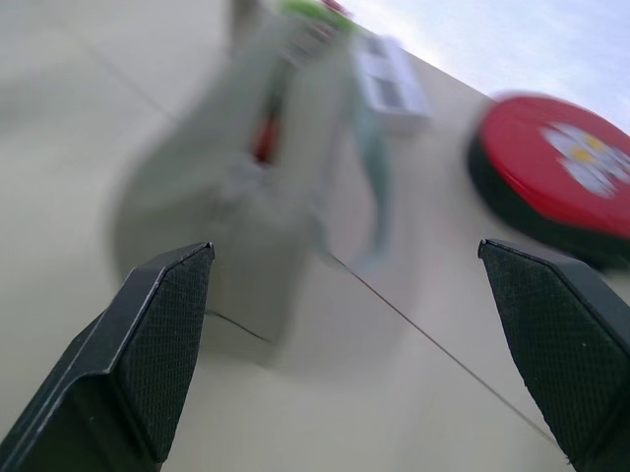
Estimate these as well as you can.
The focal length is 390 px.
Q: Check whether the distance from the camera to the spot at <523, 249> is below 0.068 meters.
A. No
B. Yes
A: A
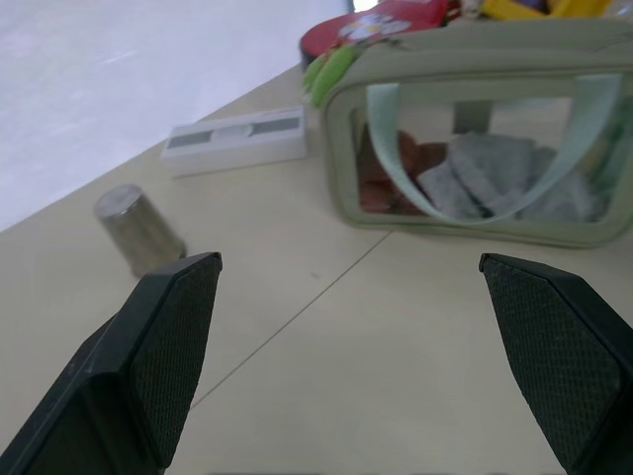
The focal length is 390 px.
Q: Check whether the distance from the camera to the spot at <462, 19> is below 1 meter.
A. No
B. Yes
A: B
